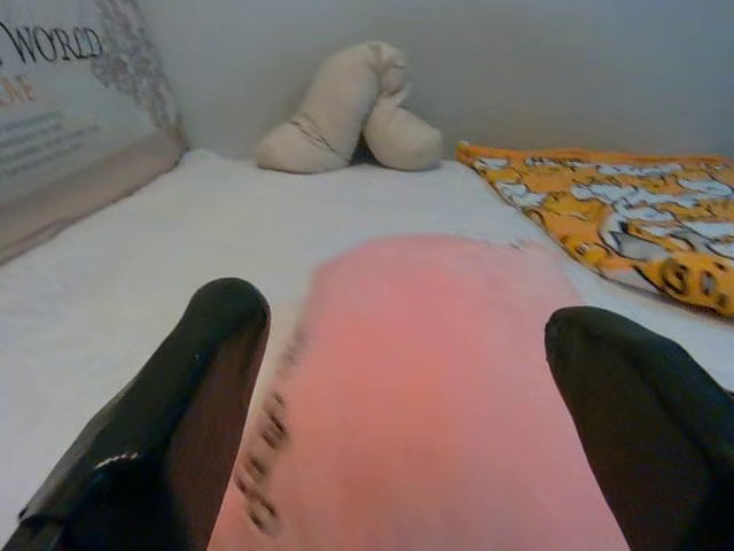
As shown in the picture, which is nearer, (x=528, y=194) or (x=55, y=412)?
(x=55, y=412)

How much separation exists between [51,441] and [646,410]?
41.7 cm

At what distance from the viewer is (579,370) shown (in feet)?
0.306

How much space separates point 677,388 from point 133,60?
1.329 m

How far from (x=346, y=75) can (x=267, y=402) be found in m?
1.045

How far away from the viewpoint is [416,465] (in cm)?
19.5

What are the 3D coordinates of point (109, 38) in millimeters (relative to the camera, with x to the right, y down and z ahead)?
(-581, -530, 1034)

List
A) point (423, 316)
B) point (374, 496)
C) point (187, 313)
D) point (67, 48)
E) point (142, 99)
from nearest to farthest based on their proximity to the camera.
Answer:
point (187, 313) < point (374, 496) < point (423, 316) < point (67, 48) < point (142, 99)

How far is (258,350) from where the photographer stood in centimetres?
10.0

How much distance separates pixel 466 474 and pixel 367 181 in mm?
937

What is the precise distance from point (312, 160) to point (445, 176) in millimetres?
327

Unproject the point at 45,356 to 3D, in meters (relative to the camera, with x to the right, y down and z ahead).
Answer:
(-0.318, 0.079, 0.454)

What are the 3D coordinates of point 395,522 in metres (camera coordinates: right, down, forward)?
(0.010, 0.097, 0.183)

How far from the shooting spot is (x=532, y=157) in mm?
1290

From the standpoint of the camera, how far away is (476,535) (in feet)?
0.584

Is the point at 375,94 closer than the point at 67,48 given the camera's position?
No

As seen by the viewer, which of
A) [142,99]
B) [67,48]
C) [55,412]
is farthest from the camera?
[142,99]

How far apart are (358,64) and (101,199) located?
0.651m

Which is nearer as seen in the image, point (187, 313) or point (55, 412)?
point (187, 313)

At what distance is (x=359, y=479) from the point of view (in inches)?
7.66

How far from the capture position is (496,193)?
1.016 meters

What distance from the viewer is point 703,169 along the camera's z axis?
1.211 meters

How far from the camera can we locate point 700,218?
0.860 meters
